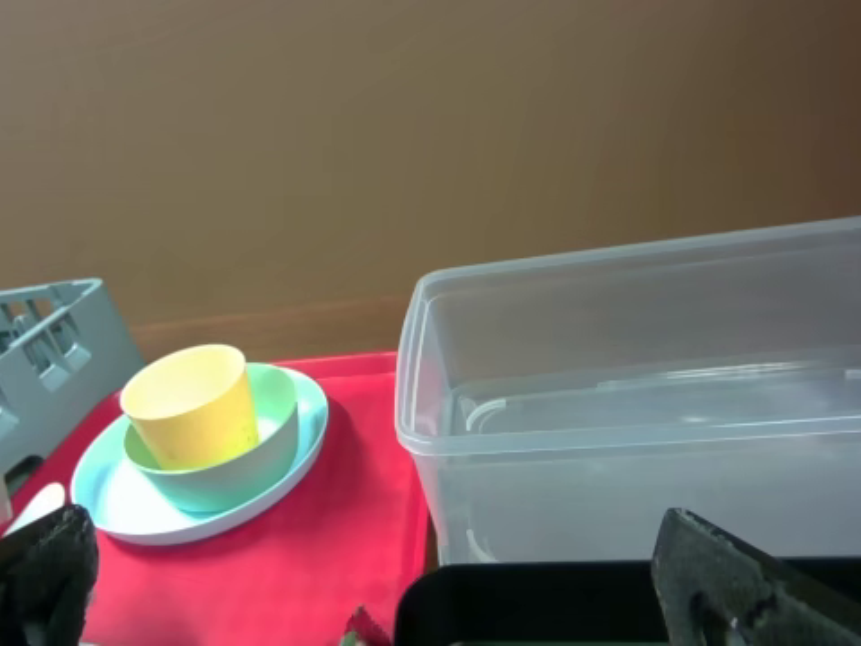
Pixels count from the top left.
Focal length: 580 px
Counting pixel columns from the left edge, does the pale blue plate near (135, 514) come after the middle column?
A: no
B: yes
=> A
Measuring sideways from the yellow cup, which edge of the frame, right or left, could a ruler reach only in the longest distance?
A: left
B: right
=> B
